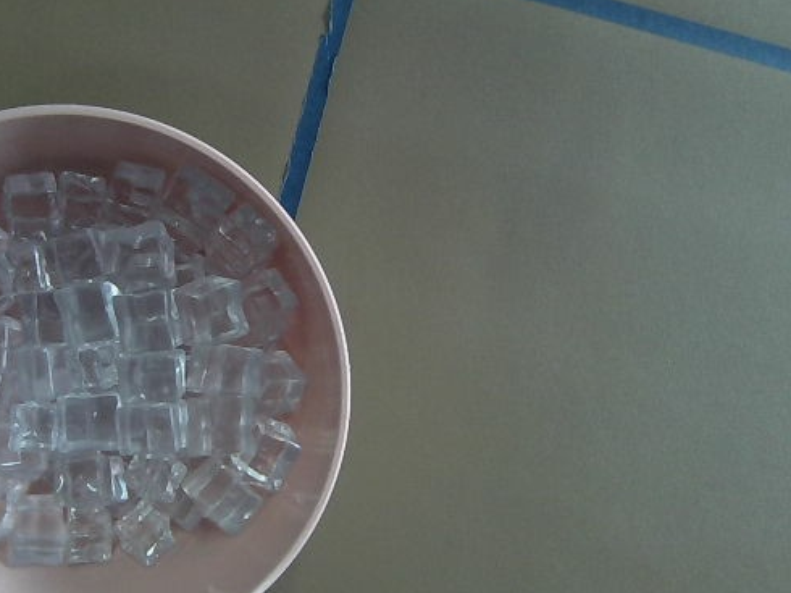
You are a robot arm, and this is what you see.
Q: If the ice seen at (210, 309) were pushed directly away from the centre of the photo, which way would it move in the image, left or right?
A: left
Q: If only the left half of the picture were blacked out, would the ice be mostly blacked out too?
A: yes
